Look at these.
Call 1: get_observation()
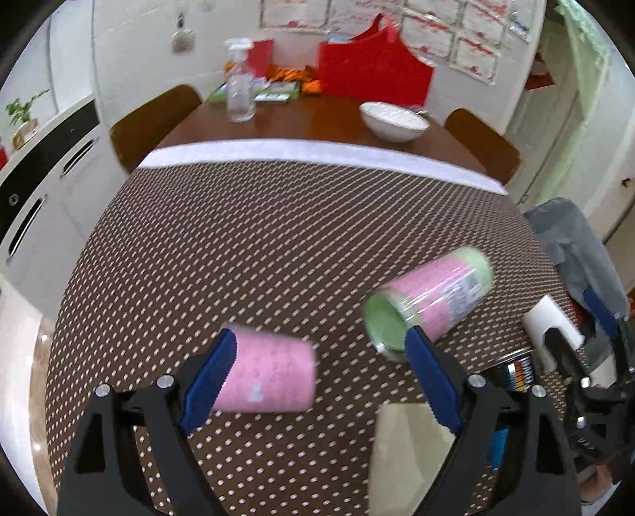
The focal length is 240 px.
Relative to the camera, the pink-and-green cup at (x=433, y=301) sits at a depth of 176 millimetres.
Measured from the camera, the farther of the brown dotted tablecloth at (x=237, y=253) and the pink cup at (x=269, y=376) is the brown dotted tablecloth.
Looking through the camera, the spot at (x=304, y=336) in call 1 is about 220 millimetres away.
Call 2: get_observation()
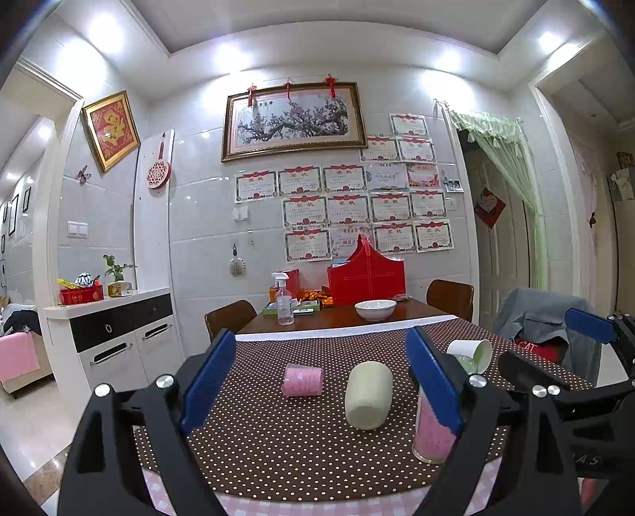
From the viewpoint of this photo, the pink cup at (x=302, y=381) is 413 millimetres away.
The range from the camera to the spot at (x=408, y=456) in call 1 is 109 millimetres.
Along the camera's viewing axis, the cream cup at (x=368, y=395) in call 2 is 310 millimetres out.
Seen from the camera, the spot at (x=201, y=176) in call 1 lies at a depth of 345 millimetres.
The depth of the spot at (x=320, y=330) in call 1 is 225 millimetres.
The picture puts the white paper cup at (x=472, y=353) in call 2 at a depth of 389 millimetres.
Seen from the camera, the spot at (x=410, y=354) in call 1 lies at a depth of 108 millimetres.
